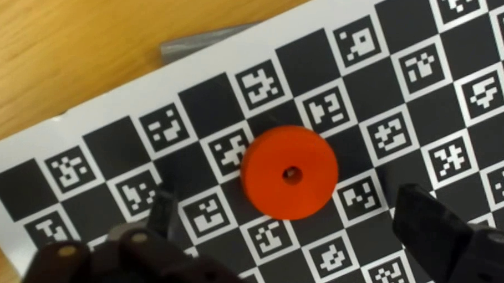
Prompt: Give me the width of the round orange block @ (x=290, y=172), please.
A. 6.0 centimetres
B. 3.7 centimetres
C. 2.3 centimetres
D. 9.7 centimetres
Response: B

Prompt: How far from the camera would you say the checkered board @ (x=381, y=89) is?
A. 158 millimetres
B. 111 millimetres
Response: A

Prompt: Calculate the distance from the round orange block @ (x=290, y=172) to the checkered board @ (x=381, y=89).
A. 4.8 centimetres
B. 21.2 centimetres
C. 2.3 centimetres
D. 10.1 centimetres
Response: A

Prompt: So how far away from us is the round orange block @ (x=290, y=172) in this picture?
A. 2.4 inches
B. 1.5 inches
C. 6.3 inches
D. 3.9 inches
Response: C

